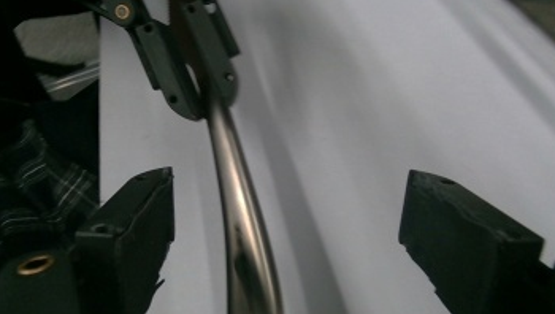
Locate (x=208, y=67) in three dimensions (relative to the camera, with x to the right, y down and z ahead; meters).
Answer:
(-0.027, -0.035, 0.135)

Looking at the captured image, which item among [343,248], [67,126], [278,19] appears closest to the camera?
[343,248]

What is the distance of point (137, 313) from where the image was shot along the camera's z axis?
73mm

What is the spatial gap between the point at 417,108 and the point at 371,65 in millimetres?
38

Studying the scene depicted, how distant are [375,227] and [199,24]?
11.4 centimetres

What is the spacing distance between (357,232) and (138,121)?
146 millimetres

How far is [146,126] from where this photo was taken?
209mm

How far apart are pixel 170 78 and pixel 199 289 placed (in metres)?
0.095

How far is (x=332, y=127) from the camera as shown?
0.188m

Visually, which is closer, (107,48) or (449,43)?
(449,43)

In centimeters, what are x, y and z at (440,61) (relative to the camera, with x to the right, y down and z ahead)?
(9.0, -5.3, 19.8)

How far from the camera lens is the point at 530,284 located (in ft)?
0.212

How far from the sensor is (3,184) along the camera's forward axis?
26.6 cm

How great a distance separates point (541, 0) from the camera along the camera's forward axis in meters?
0.189

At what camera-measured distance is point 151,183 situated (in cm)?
8.9

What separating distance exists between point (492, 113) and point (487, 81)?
20mm

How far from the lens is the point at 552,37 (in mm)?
190

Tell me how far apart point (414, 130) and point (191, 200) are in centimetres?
12.0

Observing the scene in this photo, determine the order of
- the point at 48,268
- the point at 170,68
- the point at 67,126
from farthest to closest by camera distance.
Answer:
the point at 67,126, the point at 170,68, the point at 48,268

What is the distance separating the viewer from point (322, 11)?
0.234 meters

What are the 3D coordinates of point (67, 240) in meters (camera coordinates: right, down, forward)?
(-0.168, 0.067, 0.262)

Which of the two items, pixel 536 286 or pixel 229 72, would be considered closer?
pixel 536 286

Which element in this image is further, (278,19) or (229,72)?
(278,19)
